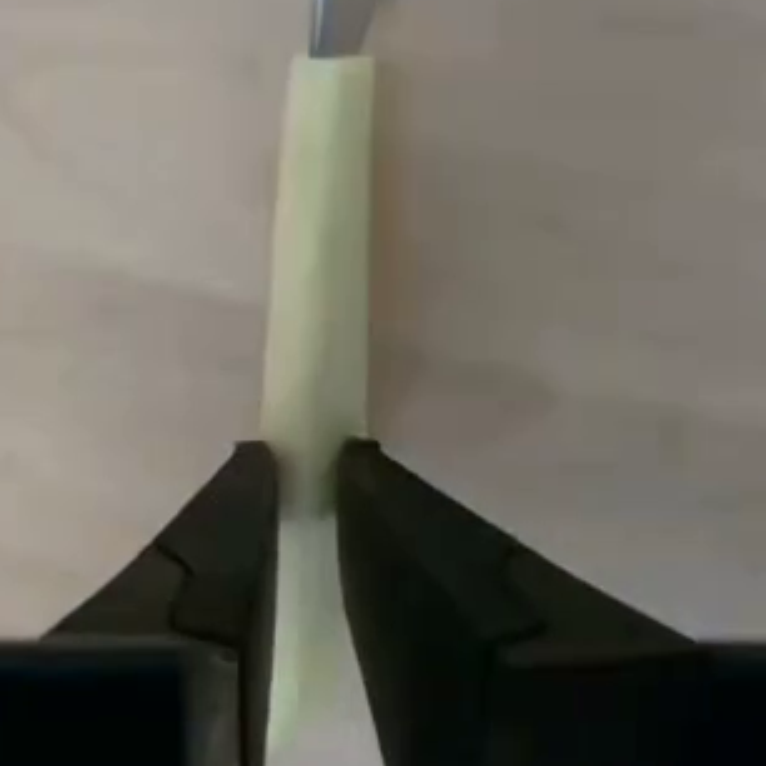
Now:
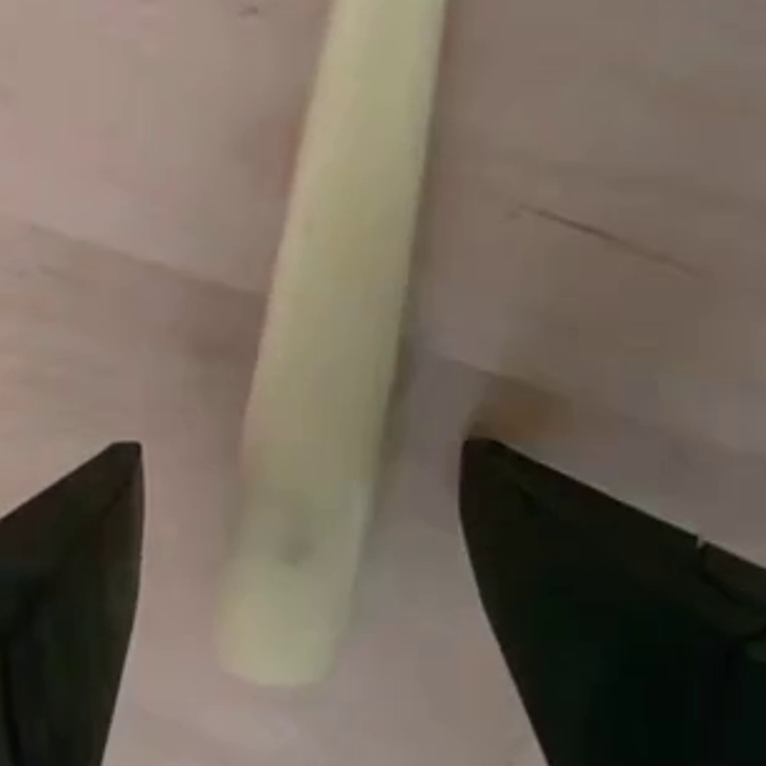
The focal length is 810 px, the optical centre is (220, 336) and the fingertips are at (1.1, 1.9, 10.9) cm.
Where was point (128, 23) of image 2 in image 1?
[146, 88]
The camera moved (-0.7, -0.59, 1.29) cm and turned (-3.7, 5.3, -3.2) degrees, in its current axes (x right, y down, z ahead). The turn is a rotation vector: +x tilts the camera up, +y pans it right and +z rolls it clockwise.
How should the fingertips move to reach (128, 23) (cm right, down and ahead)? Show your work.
Match in image 1: (146, 88)
Lens distortion: small
Without the rotation = (146, 88) rotated by (3.7, -5.3, 3.2) degrees = (83, 20)
Disparity in x = 83 - 128 = -45 px
Pixels from centre = 83 - 220 = -137 px
Depth = (focal length × move right - pixels from centre × move ahead) / disparity = (810 × (-0.7) - (-137) × 1.29) / (-45) = (-567 - (-176.73)) / (-45) = -390.27 / (-45) = 8.7 cm
Right of the camera = (x - centre x) × depth / focal length = (128 - 220) × 8.7 / 810 = -1.0 cm
Down from the camera = (y - centre y) × depth / focal length = (23 - 336) × 8.7 / 810 = -3.4 cm
From the fingertips = (right, down, depth) - fingertips = (-1.0, -3.4, 8.7) - (1.1, 1.9, 10.9) = (-2.1, -5.3, -2.2) cm
Between the fingers? no
